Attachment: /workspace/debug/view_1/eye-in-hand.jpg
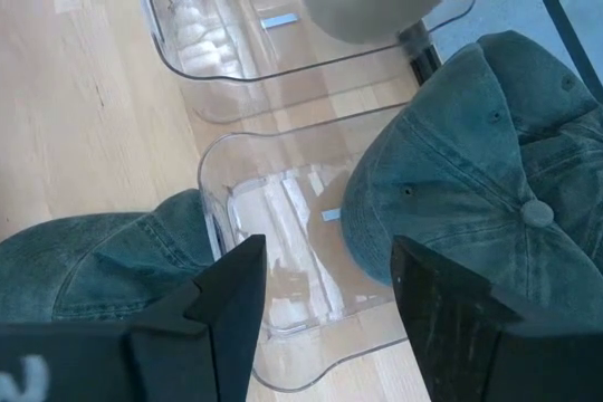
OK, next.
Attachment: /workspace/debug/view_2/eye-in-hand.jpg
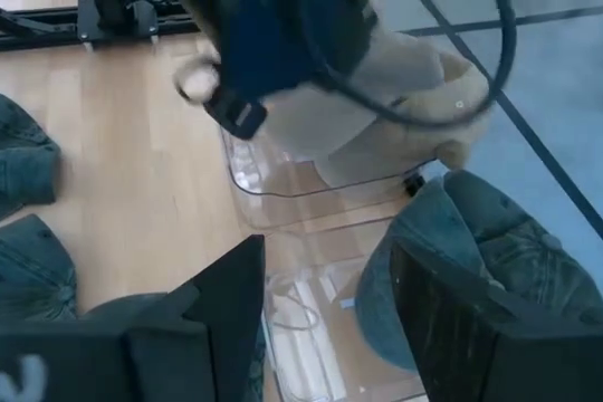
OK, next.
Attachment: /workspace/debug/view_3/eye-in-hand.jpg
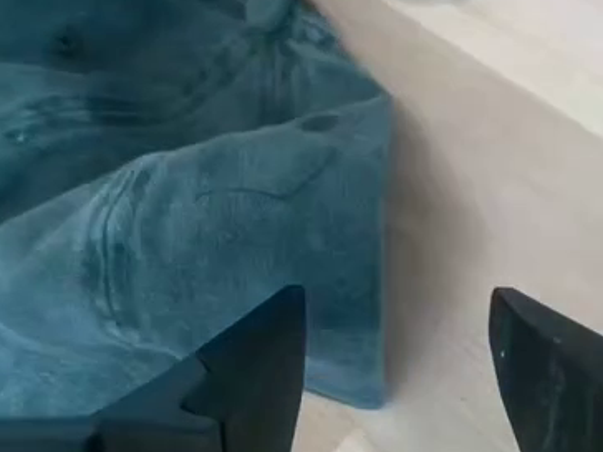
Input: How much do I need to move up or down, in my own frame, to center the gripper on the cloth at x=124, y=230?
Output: 1.2 centimetres up relative to the gripper axis.
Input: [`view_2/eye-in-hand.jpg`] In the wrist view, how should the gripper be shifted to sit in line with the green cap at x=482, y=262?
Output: 15.5 centimetres right and 10.5 centimetres down.
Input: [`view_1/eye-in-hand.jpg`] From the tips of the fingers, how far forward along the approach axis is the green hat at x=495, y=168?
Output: 11.2 centimetres.
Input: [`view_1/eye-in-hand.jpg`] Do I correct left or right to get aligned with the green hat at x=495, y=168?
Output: Right, judging by the image.
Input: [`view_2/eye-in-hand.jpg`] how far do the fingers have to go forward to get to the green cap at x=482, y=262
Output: Still 18.0 centimetres.
